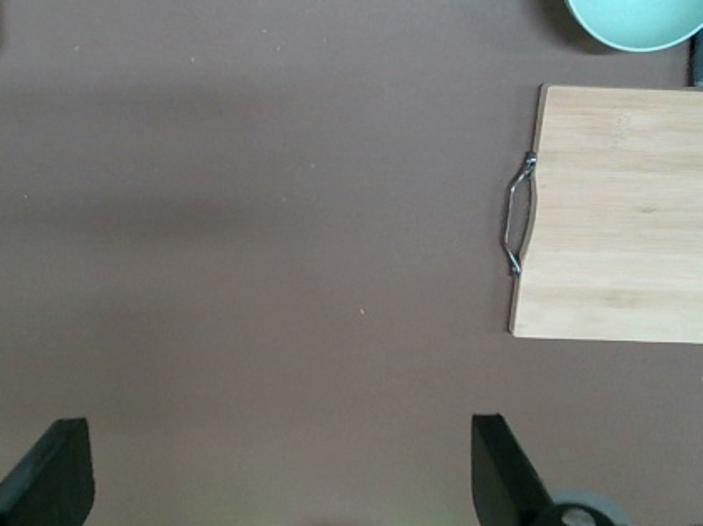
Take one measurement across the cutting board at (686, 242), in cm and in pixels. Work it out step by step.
True size ≈ 23.8 cm
Edges: (683, 341), (691, 90)
Size in the image = √((691 - 683)² + (341 - 90)²) = 251 px
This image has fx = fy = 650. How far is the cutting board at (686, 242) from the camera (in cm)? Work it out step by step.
Depth = focal length × true size / size in the image = 650 × 23.8 / 251 = 61.6 cm
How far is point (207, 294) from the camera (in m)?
0.603
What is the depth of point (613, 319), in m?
0.605
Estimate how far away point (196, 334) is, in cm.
61.5
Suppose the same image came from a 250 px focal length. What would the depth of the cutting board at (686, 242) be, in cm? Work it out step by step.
Depth = focal length × true size / size in the image = 250 × 23.8 / 251 = 23.7 cm
